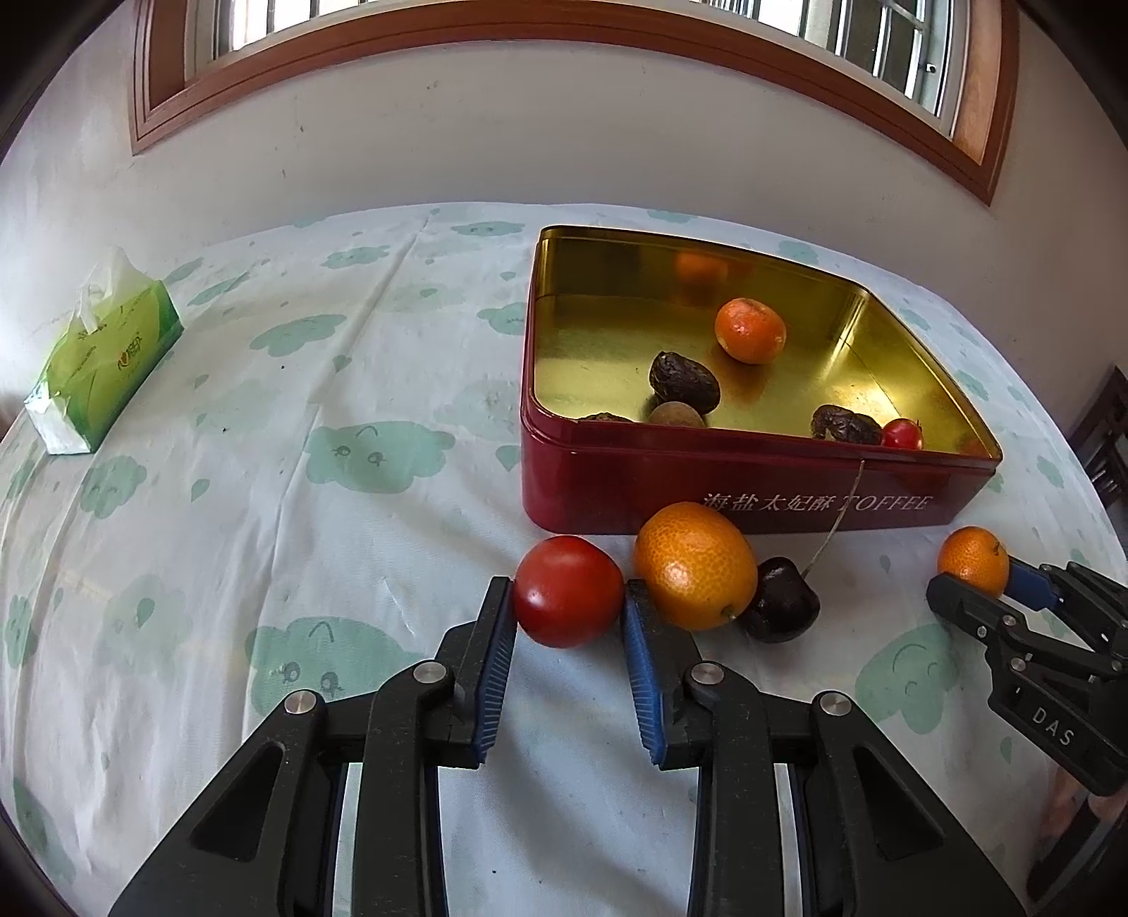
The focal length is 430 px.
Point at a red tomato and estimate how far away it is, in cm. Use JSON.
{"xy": [565, 591], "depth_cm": 10.7}
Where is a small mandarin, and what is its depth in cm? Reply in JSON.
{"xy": [751, 329], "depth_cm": 21.0}
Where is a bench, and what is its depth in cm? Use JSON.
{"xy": [281, 494], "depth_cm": 15.0}
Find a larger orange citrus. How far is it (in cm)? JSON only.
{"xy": [695, 564], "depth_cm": 11.5}
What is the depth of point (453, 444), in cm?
17.5
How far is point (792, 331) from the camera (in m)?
0.268
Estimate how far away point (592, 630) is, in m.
0.109
